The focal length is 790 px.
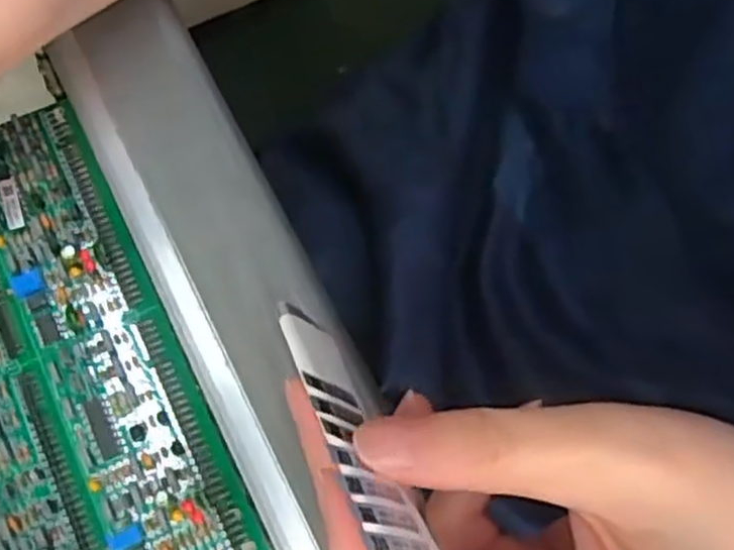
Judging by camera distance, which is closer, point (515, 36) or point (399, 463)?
point (399, 463)

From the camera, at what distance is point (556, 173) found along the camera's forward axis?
0.40 m

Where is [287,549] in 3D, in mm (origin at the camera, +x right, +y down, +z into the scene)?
(-23, 78, 225)

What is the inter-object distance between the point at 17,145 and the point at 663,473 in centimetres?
21.1

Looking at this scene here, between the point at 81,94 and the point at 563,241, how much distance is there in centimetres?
24.7

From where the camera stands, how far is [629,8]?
31.4 centimetres

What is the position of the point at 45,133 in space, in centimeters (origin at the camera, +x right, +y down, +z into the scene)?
(-11.0, -4.9, 25.6)

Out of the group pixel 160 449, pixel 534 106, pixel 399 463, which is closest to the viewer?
pixel 399 463

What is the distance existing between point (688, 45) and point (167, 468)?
215 millimetres

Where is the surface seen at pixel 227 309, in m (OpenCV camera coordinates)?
(-0.043, 0.010, 0.237)

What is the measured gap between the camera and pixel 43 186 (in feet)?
0.82

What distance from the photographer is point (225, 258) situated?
240 millimetres

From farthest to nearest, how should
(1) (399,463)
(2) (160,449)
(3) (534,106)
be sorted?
1. (3) (534,106)
2. (2) (160,449)
3. (1) (399,463)

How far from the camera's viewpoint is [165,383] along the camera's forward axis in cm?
23.9

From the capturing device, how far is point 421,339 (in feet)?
1.30

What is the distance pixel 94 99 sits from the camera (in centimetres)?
25.0

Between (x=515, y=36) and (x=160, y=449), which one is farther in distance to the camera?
(x=515, y=36)

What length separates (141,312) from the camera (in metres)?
0.24

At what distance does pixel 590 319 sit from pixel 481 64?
0.456 ft

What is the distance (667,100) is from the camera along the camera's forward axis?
11.68 inches

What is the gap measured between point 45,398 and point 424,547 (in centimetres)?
13.2

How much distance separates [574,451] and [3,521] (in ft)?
0.52
